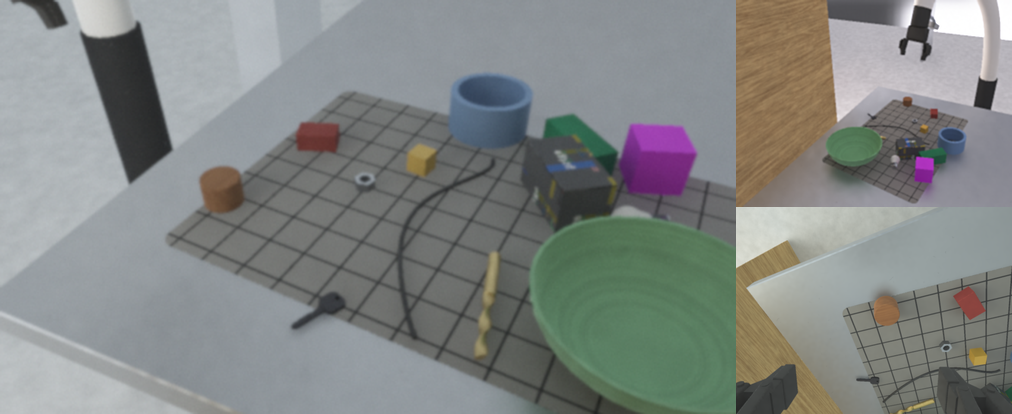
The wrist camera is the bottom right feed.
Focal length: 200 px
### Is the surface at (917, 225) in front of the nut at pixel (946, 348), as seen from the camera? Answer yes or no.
yes

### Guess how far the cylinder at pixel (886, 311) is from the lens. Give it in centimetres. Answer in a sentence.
The cylinder at pixel (886, 311) is at a depth of 30.7 cm.

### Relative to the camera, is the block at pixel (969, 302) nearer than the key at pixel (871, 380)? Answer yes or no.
yes

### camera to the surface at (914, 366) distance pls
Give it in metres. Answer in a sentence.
The distance between the lens and the surface at (914, 366) is 0.410 m.

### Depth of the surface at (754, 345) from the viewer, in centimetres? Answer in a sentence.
From the viewpoint of this photo, the surface at (754, 345) is 64.5 cm away.

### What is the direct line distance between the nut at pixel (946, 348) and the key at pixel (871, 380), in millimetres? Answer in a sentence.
As the crow flies, the nut at pixel (946, 348) to the key at pixel (871, 380) is 167 mm.

